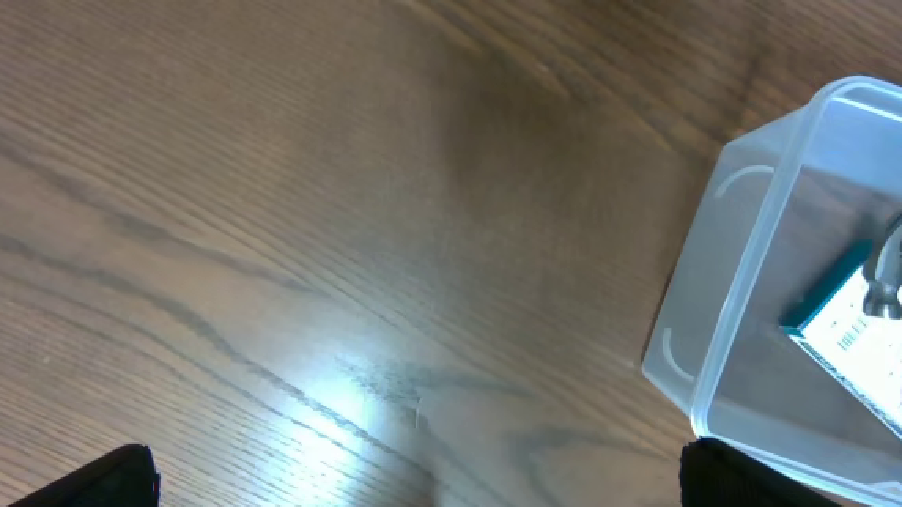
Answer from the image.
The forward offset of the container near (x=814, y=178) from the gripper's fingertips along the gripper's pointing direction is 25.2 centimetres.
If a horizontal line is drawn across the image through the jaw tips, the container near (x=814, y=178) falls above it.
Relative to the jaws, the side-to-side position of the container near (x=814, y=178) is 24.3 centimetres to the right.
